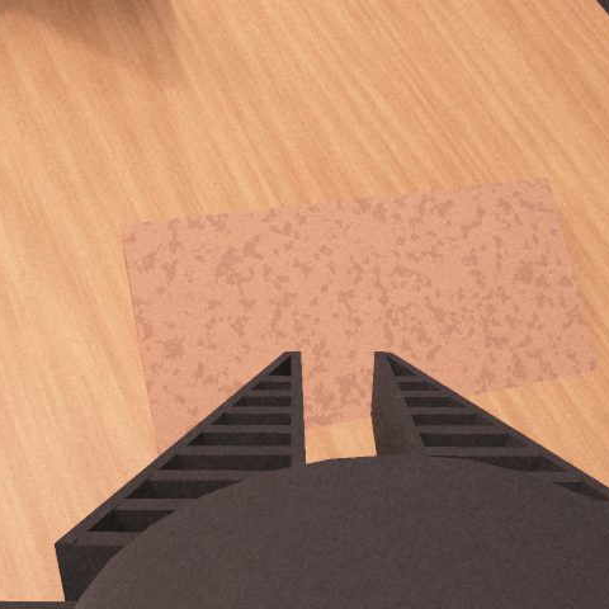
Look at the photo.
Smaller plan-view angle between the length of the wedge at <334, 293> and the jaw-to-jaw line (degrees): 15°
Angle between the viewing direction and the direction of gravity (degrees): 28°
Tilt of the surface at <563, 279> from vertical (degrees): 76°
